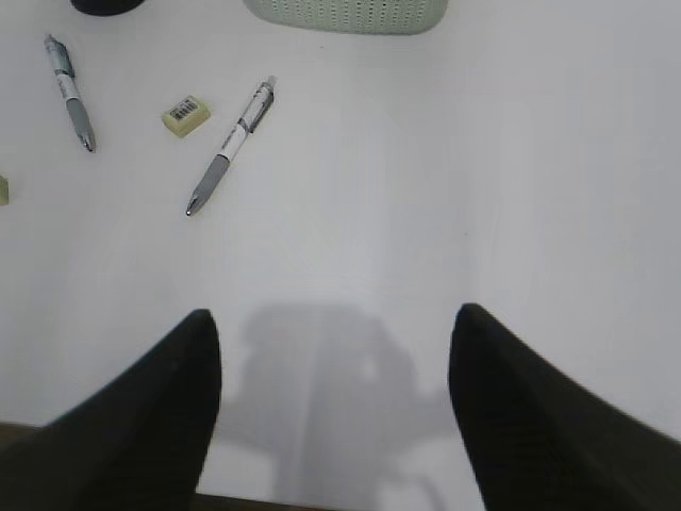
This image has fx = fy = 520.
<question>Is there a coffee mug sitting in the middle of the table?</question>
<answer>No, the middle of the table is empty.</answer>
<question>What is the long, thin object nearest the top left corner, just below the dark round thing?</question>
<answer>A grey and white pen</answer>
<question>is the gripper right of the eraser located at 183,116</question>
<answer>Yes.</answer>
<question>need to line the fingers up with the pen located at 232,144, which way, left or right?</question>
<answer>Left.</answer>
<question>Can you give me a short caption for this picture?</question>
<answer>Robot gripper over a white table with stationery</answer>
